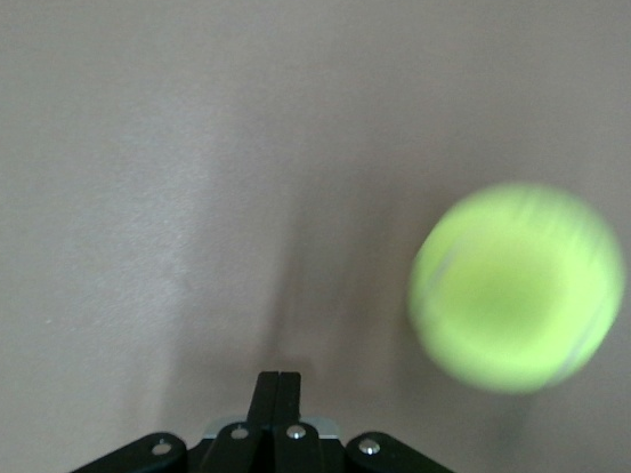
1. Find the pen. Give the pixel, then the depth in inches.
This image doesn't seem to have a pen in it.
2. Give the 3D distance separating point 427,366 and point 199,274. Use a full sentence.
The straight-line distance between point 427,366 and point 199,274 is 3.8 in.
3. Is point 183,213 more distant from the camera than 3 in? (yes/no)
yes
